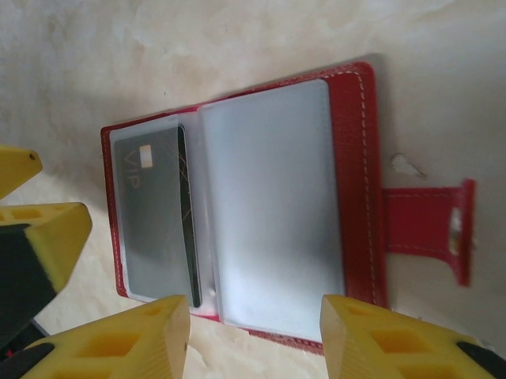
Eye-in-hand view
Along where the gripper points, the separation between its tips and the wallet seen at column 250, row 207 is 41 mm.
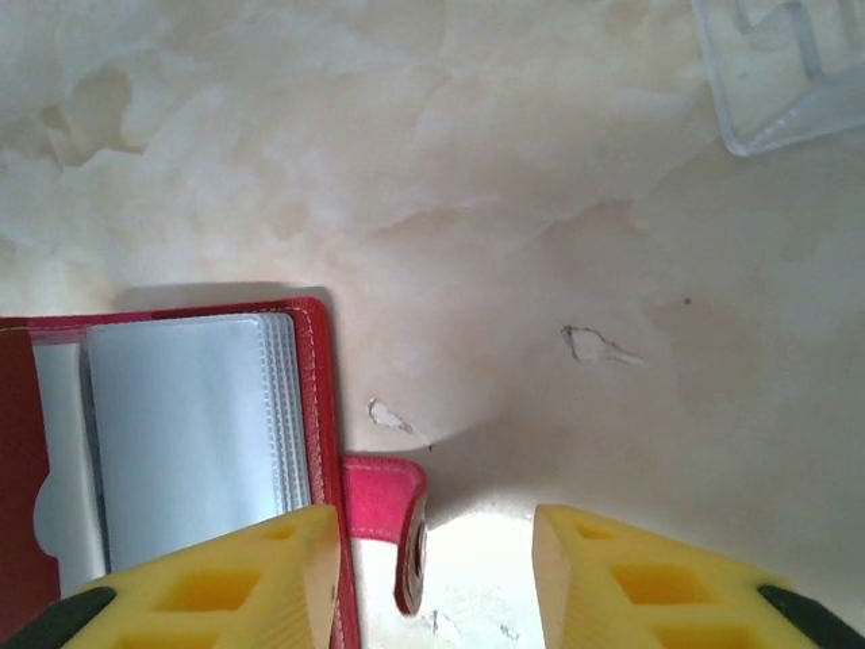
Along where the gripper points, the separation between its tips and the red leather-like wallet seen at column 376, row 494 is 33 mm.
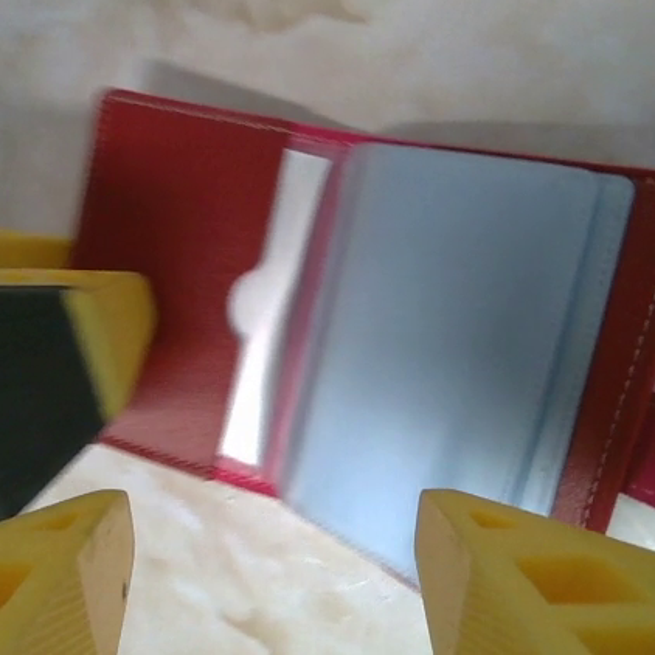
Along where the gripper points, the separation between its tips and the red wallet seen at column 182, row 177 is 100 mm.
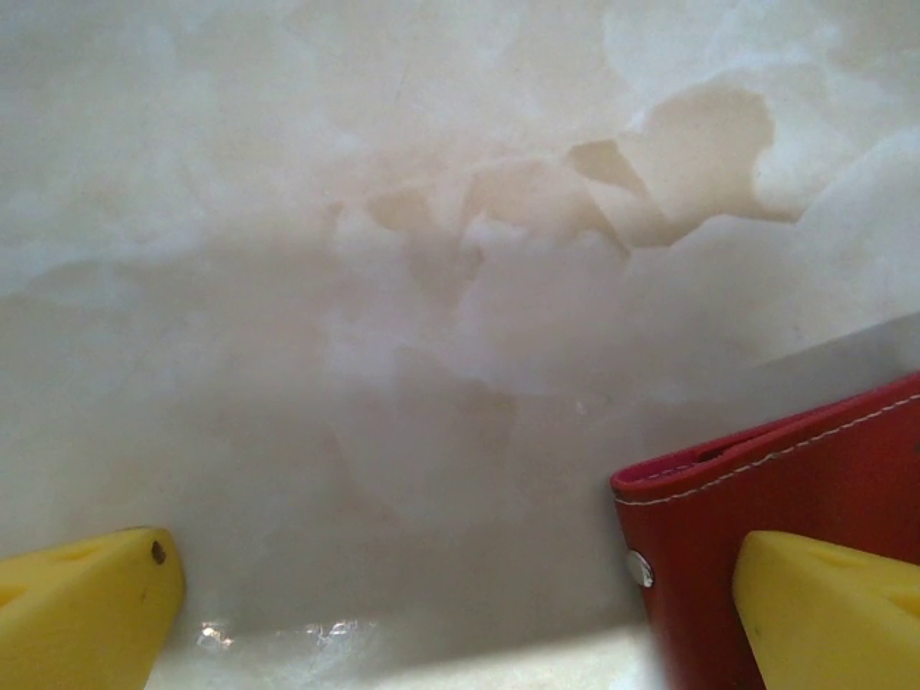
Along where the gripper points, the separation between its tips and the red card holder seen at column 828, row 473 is 9 mm.
